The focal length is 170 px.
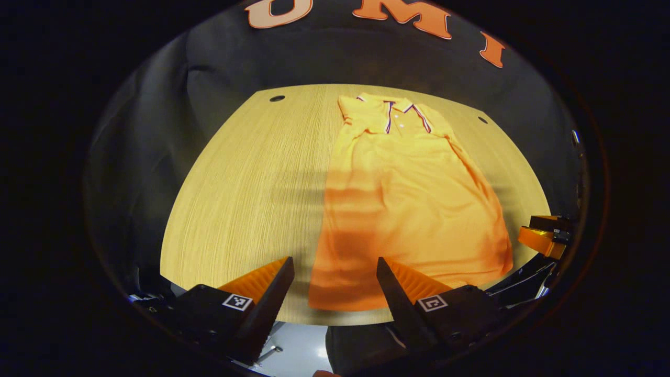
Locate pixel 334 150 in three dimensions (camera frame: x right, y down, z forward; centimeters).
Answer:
(-0.2, -9.4, 31.7)

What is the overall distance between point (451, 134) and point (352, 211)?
1.172 ft

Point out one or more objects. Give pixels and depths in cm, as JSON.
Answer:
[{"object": "orange polo shirt", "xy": [409, 209], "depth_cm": 23.9}, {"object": "wooden table", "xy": [246, 199], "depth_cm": 26.1}]

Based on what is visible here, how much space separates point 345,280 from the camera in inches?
7.48

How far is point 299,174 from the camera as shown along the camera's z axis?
0.29 metres

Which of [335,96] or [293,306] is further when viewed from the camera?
[335,96]

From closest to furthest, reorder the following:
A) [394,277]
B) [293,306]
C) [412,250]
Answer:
[394,277] < [293,306] < [412,250]

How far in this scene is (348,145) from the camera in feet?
1.05

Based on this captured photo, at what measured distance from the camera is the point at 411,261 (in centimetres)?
19.7

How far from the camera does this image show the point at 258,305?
67mm

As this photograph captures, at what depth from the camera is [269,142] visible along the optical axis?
34.5cm

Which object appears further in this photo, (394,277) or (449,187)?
(449,187)

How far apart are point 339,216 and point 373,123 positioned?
266 mm

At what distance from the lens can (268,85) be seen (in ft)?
1.69

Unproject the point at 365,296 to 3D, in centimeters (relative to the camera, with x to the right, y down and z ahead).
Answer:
(4.0, 15.5, 17.7)

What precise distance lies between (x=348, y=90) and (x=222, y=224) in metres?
0.61

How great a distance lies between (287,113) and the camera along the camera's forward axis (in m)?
0.42

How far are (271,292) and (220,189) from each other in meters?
0.27
